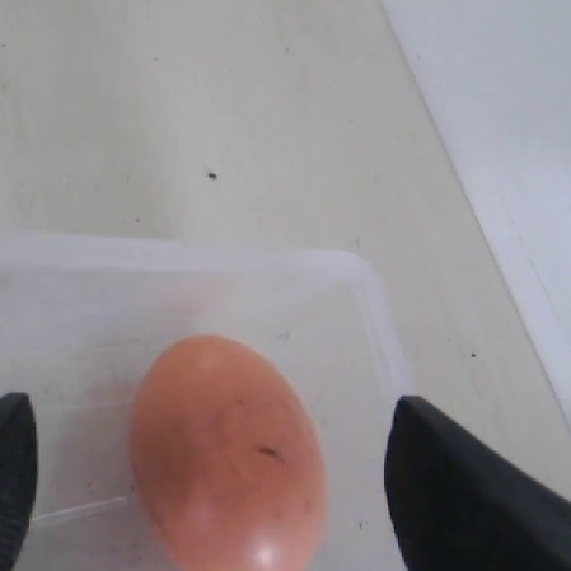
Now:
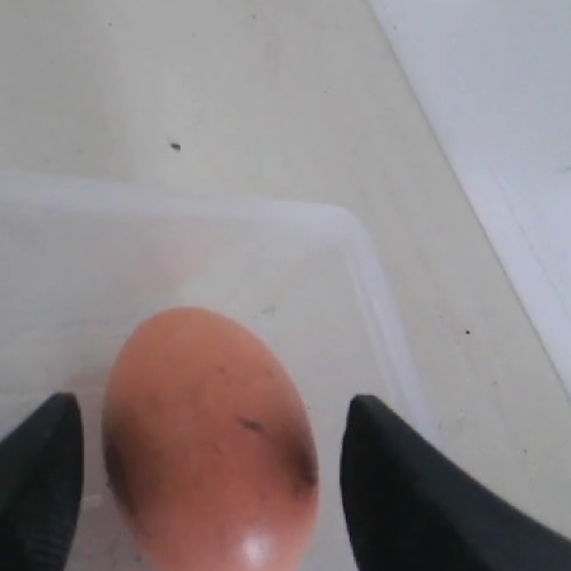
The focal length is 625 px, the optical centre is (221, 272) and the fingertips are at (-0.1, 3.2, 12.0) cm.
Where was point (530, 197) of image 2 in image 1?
[539, 229]
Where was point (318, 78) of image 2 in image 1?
[343, 106]
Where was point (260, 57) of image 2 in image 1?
[290, 87]
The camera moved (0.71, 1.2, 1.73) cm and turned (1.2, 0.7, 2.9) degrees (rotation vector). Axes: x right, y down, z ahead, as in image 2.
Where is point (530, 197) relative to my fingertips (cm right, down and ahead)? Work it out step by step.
In image 1: (539, 229)
Lens distortion: small
With the camera's turn undone = (539, 229) rotated by (-1.2, -0.7, -2.9) degrees = (527, 227)
Parallax in y = 227 - 197 = 30 px
Pixels from centre = 227 - 272 = -45 px
Depth = (focal length · move down - pixels from centre · move ahead) / parallax = (625 · 1.2 - (-45) · 1.73) / 30 = (750 - (-77.85)) / 30 = 827.85 / 30 = 27.6 cm
Right of the camera = (x - centre x) · depth / focal length = (530 - 221) · 27.6 / 625 = 13.6 cm
Down from the camera = (y - centre y) · depth / focal length = (197 - 272) · 27.6 / 625 = -3.3 cm
Offset = (right, down, depth) - fingertips = (13.6, -3.3, 27.6) - (-0.1, 3.2, 12.0) = (13.7, -6.5, 15.6) cm
Between the fingers? no
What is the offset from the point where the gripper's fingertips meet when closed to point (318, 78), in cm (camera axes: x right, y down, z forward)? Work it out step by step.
In image 1: (343, 106)
Lens distortion: small
With the camera's turn undone = (343, 106) rotated by (-1.2, -0.7, -2.9) degrees = (326, 115)
Parallax in y = 115 - 78 = 37 px
Pixels from centre = 115 - 272 = -157 px
Depth = (focal length · move down - pixels from centre · move ahead) / parallax = (625 · 1.2 - (-157) · 1.73) / 37 = (750 - (-271.61)) / 37 = 1021.61 / 37 = 27.6 cm
Right of the camera = (x - centre x) · depth / focal length = (318 - 221) · 27.6 / 625 = 4.3 cm
Down from the camera = (y - centre y) · depth / focal length = (78 - 272) · 27.6 / 625 = -8.6 cm
Offset = (right, down, depth) - fingertips = (4.3, -8.6, 27.6) - (-0.1, 3.2, 12.0) = (4.4, -11.8, 15.6) cm
Between the fingers? no
